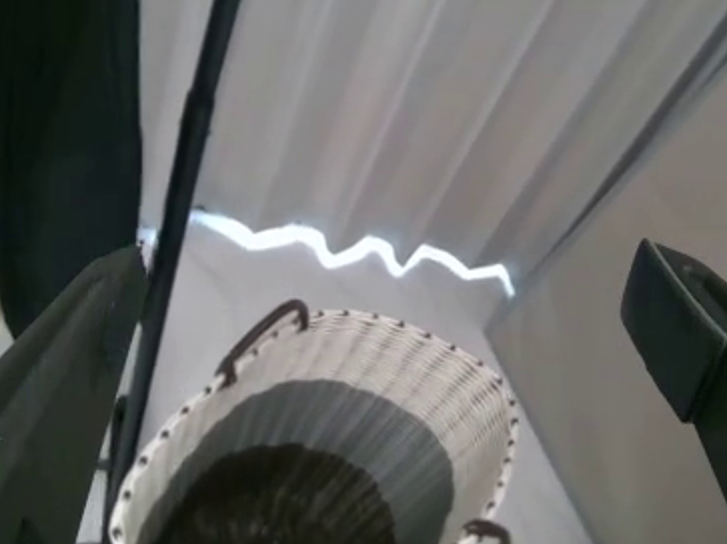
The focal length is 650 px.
1. How far back from the lens is the spot at (x=601, y=95) (m)?
Somewhere near 1.36 meters.
2. What distance is the spot at (x=353, y=487) from the camera at (m)?
Approximately 1.02 meters.
3. How far into the scene is the spot at (x=61, y=199), counting from the camera (m)?
Somewhere near 0.47 meters.
4. The spot at (x=585, y=179) and the spot at (x=197, y=485): which is further from the camera?
That would be the spot at (x=585, y=179).
5. What is the depth value of the spot at (x=503, y=27) (m)?
The spot at (x=503, y=27) sits about 1.22 meters away.
6. Can you tell if the spot at (x=561, y=519) is more than 3.1 meters away from the camera? Answer yes or no.
no
7. How far apart are the spot at (x=197, y=485) and the spot at (x=585, y=179) in real space, point to point (m)?
Best guess: 1.09 meters.
